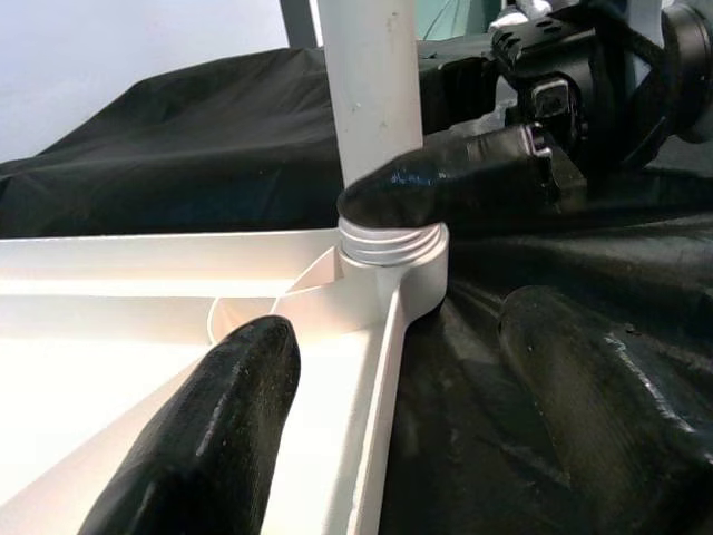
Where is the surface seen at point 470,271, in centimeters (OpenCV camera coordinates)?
(6.1, 0.4, 26.3)

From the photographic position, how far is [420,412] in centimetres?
19.9

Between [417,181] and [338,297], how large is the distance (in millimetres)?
81

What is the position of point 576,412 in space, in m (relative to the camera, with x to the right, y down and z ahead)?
(0.035, 0.024, 0.074)

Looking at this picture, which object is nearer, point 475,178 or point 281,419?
point 281,419

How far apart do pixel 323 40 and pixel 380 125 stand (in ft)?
0.139

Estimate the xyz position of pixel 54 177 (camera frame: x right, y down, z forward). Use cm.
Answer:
(-26.9, -7.6, 38.9)

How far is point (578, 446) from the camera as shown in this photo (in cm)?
7.4

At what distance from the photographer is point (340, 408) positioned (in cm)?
18.6

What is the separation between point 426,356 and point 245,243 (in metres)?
0.119

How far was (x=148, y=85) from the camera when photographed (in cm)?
56.9

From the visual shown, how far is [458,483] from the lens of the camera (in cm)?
17.3

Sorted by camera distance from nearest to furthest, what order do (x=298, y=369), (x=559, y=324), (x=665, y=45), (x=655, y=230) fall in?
1. (x=559, y=324)
2. (x=298, y=369)
3. (x=665, y=45)
4. (x=655, y=230)

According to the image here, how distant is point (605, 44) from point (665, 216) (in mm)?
146

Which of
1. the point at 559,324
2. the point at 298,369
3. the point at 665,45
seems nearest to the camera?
the point at 559,324

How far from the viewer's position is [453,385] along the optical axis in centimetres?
20.9

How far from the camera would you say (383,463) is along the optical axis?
168mm

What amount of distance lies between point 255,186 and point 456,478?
9.21 inches

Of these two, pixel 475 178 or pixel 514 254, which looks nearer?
pixel 475 178

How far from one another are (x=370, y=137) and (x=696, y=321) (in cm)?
17.3

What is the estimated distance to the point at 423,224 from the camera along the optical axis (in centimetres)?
18.0

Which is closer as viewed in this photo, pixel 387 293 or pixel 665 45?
pixel 665 45

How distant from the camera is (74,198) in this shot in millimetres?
370
